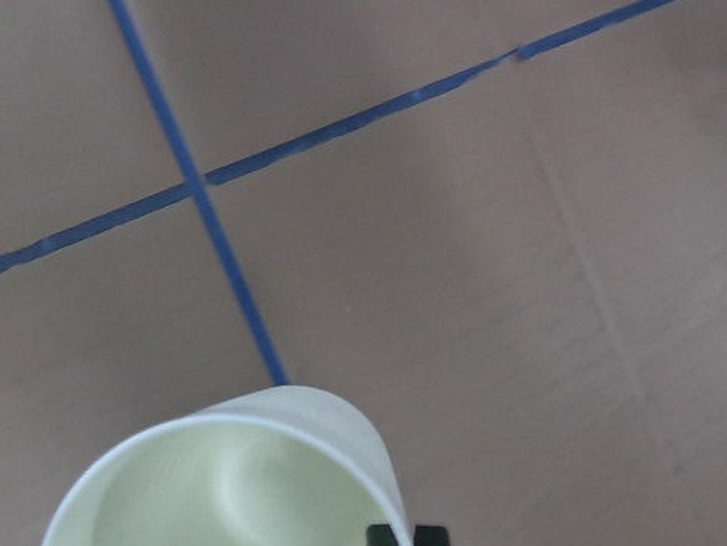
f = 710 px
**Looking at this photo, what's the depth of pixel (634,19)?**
It's roughly 56.2 cm from the lens.

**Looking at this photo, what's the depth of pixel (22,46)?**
It's roughly 45.6 cm from the lens.

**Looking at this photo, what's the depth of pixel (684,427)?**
It's roughly 53.5 cm from the lens.

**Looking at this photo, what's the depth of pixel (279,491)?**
It's roughly 21.4 cm from the lens.

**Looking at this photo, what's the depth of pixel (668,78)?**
It's roughly 56.3 cm from the lens.

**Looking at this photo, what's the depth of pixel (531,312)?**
It's roughly 51.6 cm from the lens.

